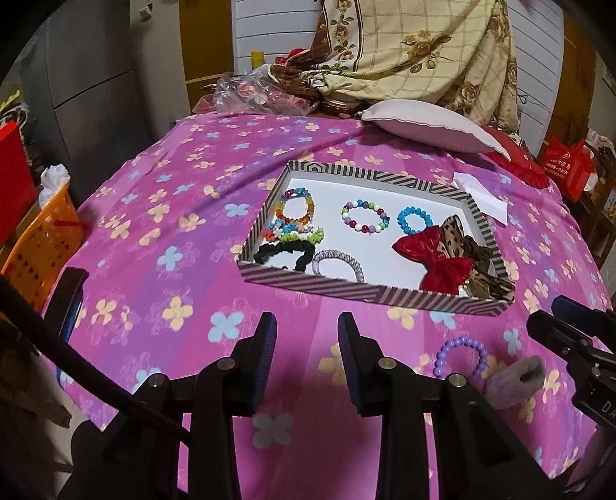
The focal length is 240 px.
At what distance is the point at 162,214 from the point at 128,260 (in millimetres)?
98

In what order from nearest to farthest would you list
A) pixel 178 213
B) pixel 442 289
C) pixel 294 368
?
1. pixel 294 368
2. pixel 442 289
3. pixel 178 213

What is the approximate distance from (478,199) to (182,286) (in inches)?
20.66

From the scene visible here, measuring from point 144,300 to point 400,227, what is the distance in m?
0.364

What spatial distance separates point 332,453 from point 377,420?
0.050m

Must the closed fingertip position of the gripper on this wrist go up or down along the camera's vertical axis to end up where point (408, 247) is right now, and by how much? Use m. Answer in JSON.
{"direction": "up", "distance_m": 0.049}

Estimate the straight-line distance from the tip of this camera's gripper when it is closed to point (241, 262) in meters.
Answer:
0.130

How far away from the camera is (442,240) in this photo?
0.278 metres

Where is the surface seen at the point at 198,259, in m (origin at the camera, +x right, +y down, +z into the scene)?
(-0.142, 0.001, 0.285)

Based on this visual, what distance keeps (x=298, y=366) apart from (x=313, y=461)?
9.4cm

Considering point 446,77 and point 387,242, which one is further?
point 446,77

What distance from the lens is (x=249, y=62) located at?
0.868 meters

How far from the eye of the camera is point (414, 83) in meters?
0.662

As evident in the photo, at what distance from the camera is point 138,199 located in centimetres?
38.5

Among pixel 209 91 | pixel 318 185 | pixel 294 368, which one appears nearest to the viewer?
pixel 294 368

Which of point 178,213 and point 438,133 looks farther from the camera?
point 438,133

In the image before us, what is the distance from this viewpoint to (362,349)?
3.54 inches

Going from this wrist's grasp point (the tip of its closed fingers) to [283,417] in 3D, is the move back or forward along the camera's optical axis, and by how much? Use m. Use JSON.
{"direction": "forward", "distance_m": 0.042}

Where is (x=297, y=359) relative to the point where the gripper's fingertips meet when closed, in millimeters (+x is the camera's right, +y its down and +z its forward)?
(-11, 61, 80)

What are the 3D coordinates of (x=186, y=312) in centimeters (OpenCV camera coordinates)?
(-13.6, 6.1, 23.6)

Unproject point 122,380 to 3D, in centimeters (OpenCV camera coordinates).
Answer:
(-20.5, 13.4, 17.3)

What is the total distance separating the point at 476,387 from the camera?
178mm

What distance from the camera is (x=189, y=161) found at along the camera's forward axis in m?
0.476

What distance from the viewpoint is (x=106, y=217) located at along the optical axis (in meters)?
0.351

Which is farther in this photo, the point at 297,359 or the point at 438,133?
the point at 438,133

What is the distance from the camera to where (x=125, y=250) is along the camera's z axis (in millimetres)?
285

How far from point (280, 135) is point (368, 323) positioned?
0.520 m
